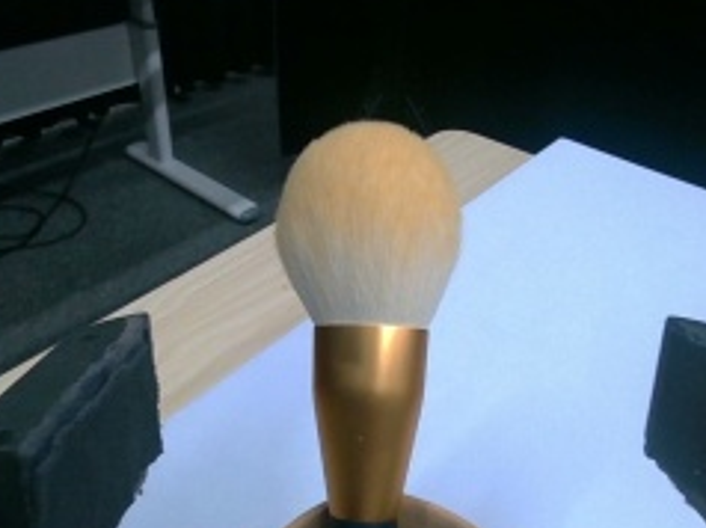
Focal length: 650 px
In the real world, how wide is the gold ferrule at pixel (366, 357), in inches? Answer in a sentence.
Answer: Measured across, the gold ferrule at pixel (366, 357) comes to 0.9 inches.
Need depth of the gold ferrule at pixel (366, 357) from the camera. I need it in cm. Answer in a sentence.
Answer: In camera coordinates, the gold ferrule at pixel (366, 357) has a depth of 15.0 centimeters.
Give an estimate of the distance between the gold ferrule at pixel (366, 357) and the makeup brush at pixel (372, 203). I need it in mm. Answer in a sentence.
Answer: In the real scene, the gold ferrule at pixel (366, 357) and the makeup brush at pixel (372, 203) are separated by 36 millimeters, point to point.
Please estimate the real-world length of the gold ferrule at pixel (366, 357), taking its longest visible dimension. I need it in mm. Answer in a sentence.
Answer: Along its longest axis, the gold ferrule at pixel (366, 357) measures 45 millimeters.
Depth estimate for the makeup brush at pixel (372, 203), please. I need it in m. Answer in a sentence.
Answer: From where the picture was taken, the makeup brush at pixel (372, 203) is about 0.148 meters away.
